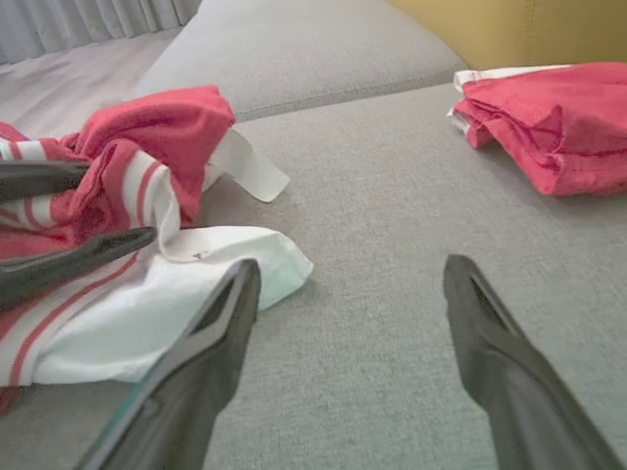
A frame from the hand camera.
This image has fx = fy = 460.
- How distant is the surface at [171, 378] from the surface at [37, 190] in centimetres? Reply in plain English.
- Approximately 18.6 cm.
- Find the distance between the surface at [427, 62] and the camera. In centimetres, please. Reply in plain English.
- 63.9 cm or so.
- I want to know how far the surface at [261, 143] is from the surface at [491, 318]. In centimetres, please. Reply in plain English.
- Around 32.9 cm.
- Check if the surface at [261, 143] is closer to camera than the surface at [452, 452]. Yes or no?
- No.
